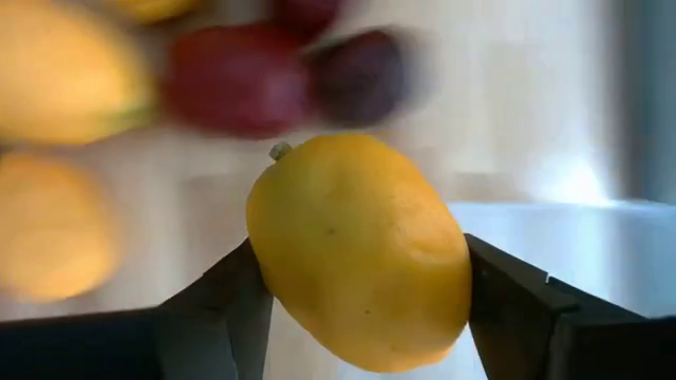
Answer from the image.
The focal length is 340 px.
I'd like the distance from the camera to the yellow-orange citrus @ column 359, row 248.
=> ~0.077 m
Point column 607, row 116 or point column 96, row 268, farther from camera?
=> point column 607, row 116
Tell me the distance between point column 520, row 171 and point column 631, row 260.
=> ~0.110 m
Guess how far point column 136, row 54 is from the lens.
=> ~0.196 m
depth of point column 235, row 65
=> ~0.185 m
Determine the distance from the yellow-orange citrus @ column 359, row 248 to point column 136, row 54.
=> ~0.195 m
